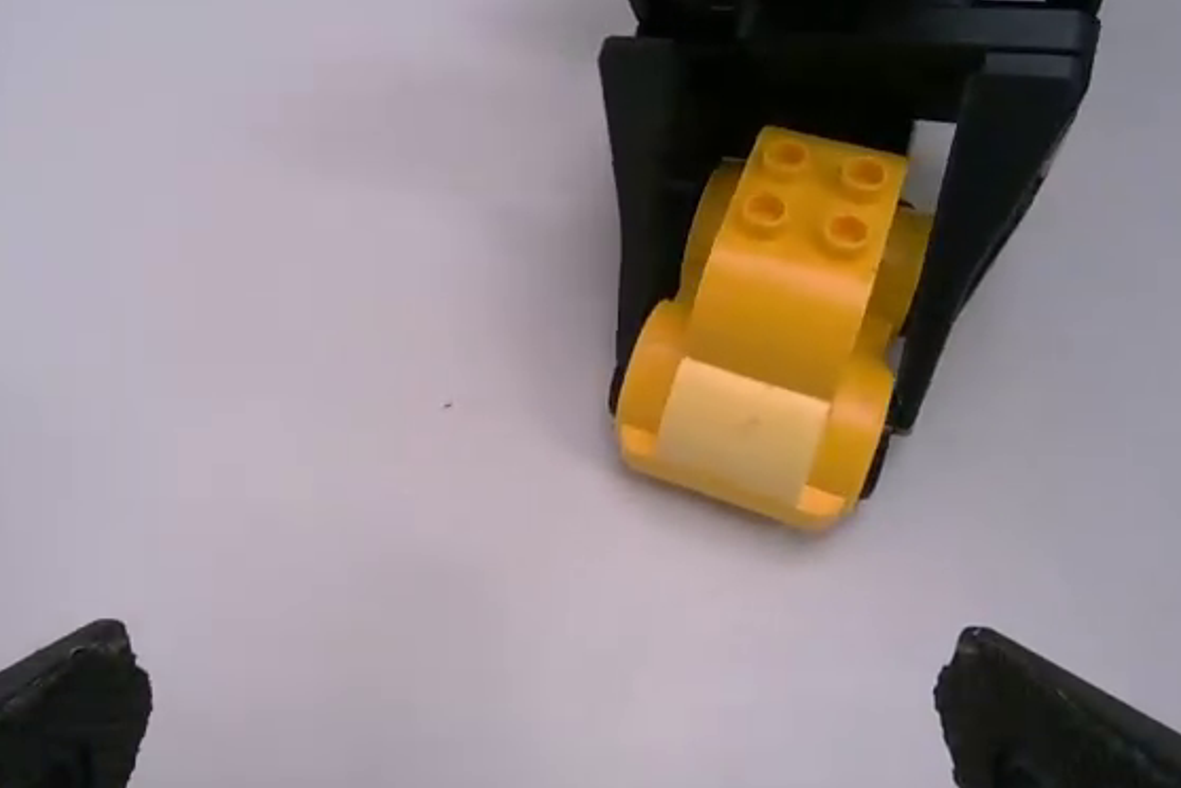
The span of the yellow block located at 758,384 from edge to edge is 5 centimetres.
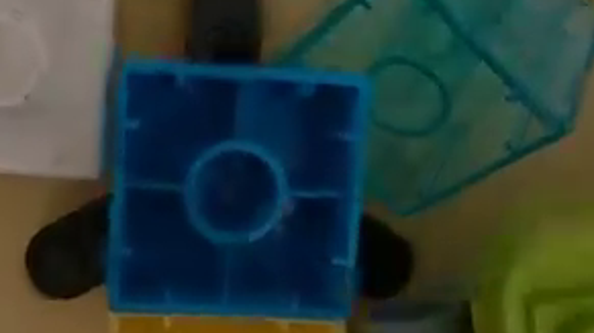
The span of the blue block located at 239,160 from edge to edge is 3 centimetres.
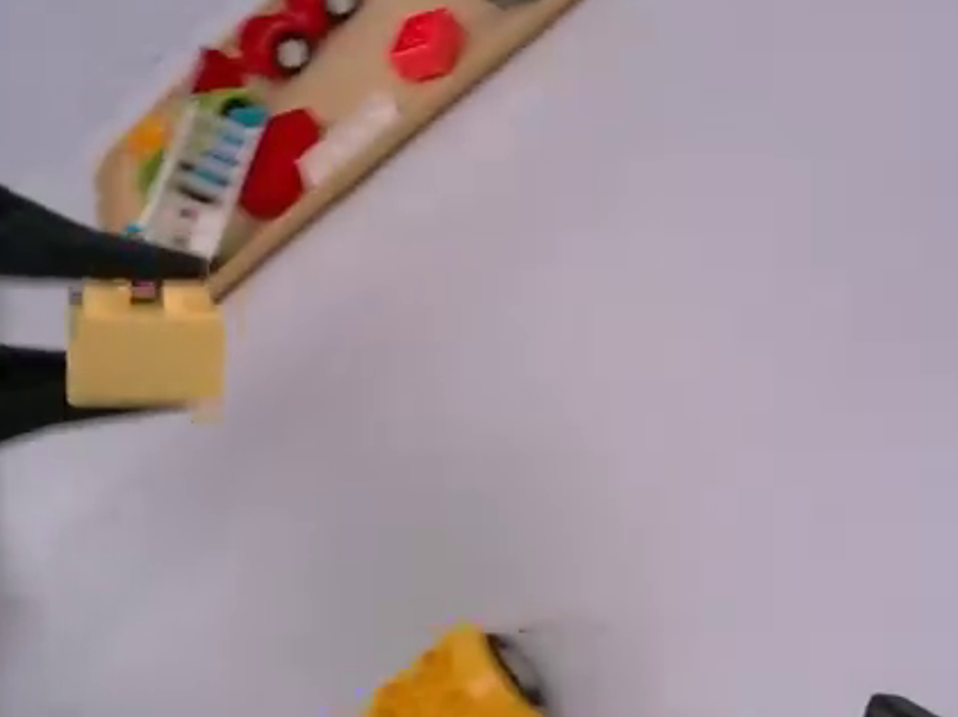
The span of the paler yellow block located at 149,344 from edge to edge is 3 centimetres.
